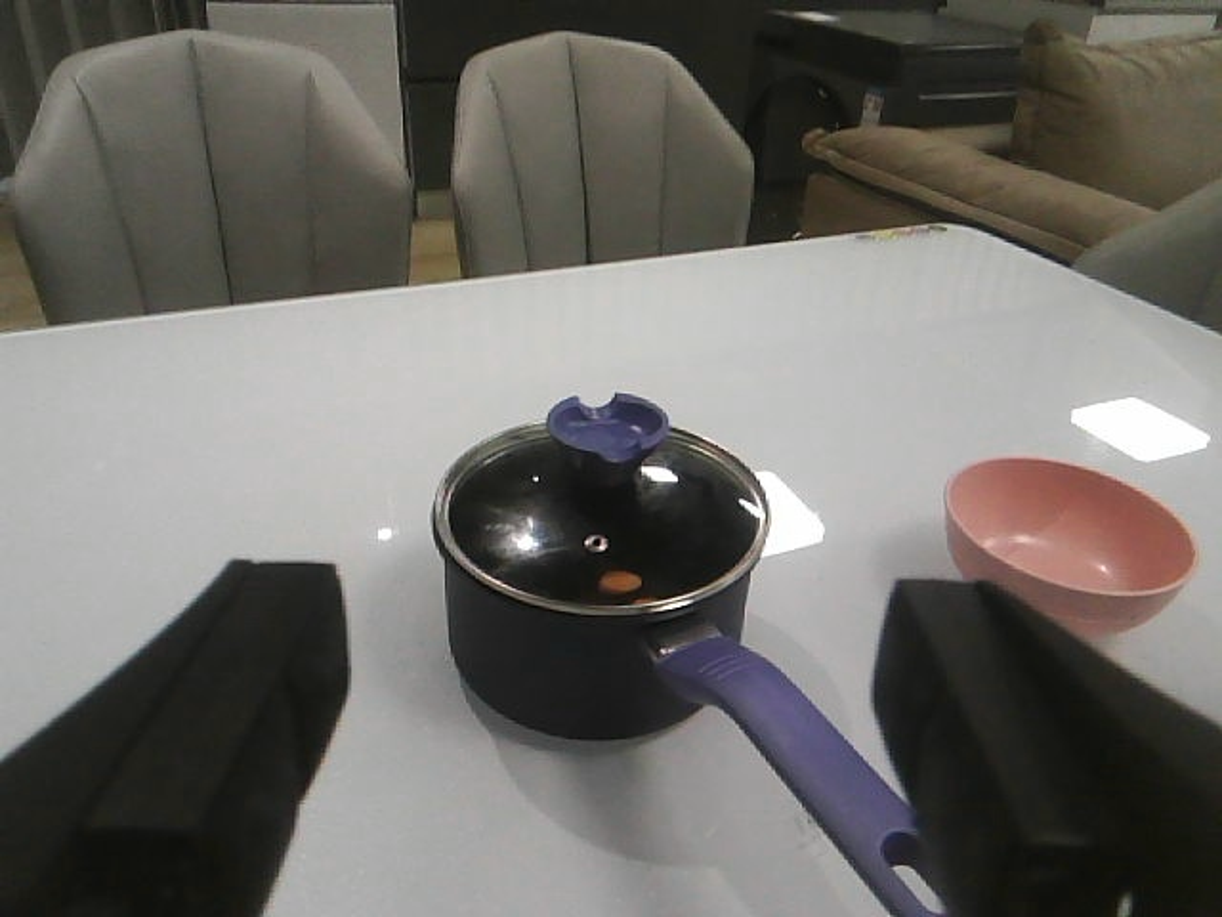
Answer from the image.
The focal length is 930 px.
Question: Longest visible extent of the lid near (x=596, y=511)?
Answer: about 169 mm

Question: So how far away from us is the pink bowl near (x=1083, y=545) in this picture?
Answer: about 576 mm

